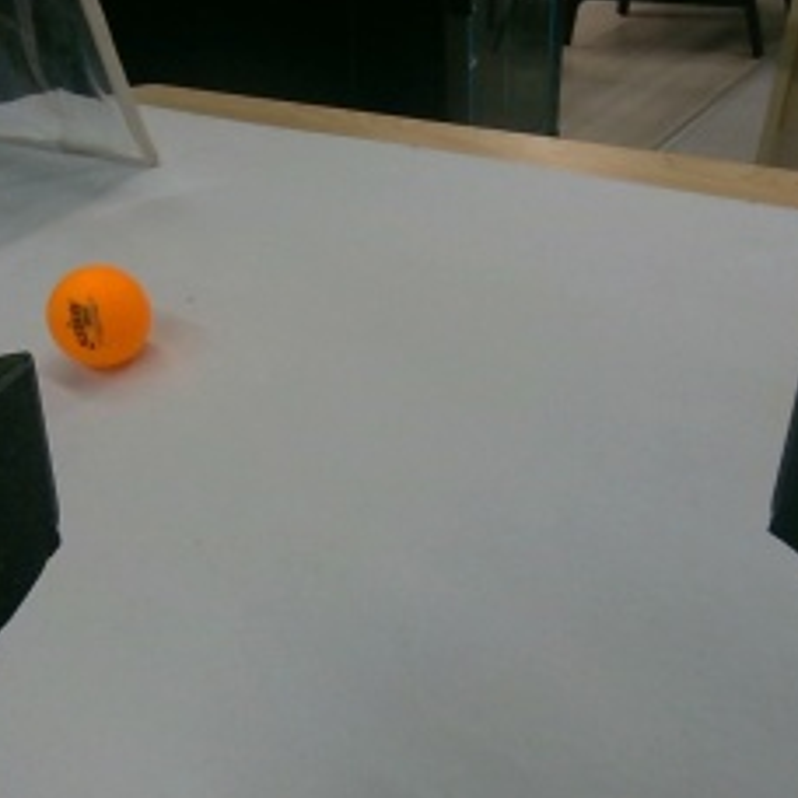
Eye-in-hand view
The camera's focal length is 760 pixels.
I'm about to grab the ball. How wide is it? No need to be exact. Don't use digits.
four centimetres
